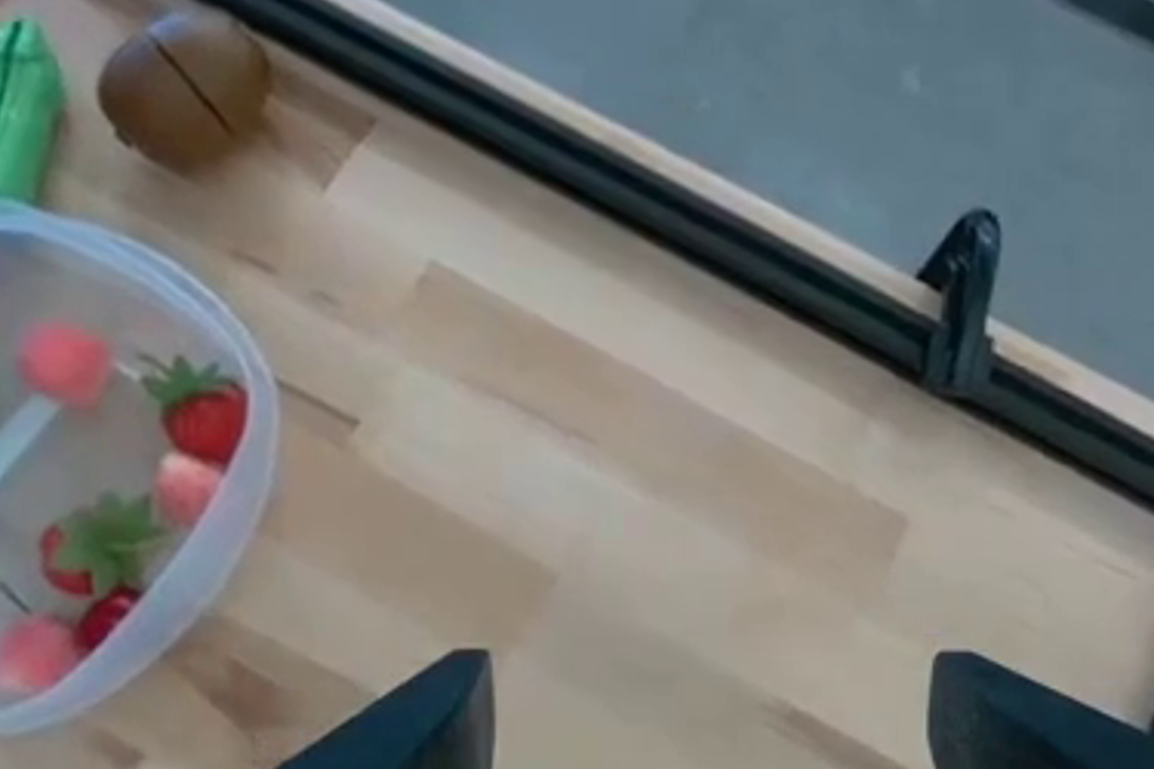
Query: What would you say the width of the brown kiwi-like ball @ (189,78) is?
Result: 64 mm
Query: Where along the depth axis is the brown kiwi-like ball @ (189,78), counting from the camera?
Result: 376 mm
